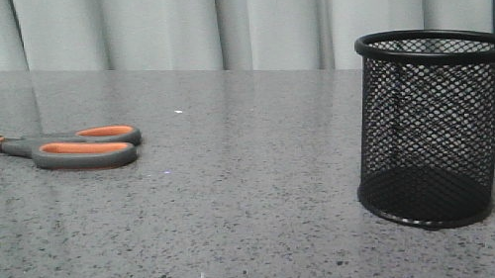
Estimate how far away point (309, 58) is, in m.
0.67
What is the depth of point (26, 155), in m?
0.37
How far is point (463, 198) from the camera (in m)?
0.27
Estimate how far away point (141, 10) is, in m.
0.69
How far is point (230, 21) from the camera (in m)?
0.69
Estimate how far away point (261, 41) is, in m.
0.66
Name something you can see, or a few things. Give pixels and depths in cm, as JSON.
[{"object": "grey and orange scissors", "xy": [100, 146], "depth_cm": 37.4}, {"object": "black mesh pen cup", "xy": [433, 122], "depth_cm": 24.9}, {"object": "grey pleated curtain", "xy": [61, 8], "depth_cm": 63.7}]
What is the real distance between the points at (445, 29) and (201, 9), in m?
0.34
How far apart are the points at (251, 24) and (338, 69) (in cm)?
13.3
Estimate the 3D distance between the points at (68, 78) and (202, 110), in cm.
18.2
